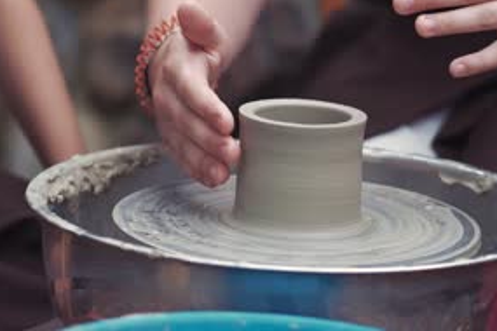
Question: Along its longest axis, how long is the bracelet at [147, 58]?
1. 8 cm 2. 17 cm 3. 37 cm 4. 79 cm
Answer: 1

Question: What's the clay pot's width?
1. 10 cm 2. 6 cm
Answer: 1

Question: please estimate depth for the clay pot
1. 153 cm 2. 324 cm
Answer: 1

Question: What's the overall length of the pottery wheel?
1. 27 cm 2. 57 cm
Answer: 1

